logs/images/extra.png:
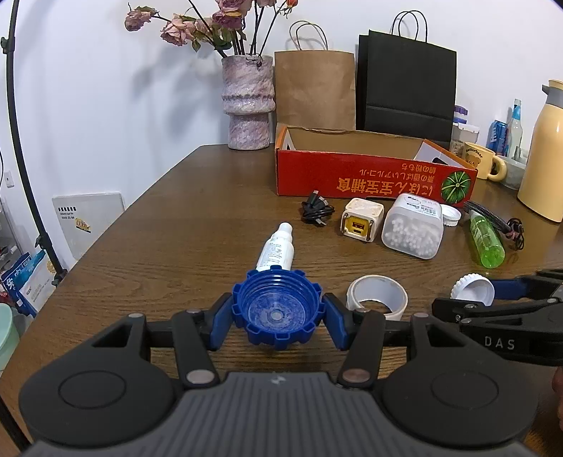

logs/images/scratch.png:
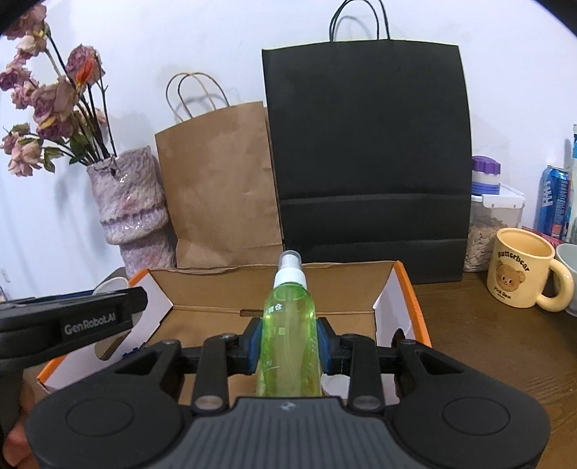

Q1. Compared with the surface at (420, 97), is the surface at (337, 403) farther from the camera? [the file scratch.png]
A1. no

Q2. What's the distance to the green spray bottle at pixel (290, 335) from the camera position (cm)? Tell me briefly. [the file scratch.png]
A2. 11.7 cm or so.

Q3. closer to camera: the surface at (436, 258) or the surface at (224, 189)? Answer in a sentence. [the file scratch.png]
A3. I'd say the surface at (436, 258).

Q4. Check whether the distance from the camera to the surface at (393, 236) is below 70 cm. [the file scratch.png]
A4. yes

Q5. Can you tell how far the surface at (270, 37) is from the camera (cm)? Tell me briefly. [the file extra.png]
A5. 58.8 cm from the camera.

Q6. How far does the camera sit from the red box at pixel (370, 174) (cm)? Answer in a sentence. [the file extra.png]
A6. It's 36.5 cm away.

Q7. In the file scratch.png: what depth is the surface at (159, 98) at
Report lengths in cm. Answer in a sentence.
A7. That's 39.0 cm.

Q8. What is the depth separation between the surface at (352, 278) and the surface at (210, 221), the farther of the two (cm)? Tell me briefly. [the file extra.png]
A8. Roughly 9.3 cm farther from the camera.

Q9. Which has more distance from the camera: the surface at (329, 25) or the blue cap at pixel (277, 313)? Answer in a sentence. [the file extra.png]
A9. The surface at (329, 25) is the more distant one.

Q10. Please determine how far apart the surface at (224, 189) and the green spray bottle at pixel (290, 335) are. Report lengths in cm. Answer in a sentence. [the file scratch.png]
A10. They're about 31.8 cm apart.

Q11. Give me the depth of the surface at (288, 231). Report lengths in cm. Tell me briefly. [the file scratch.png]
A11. 35.0 cm.

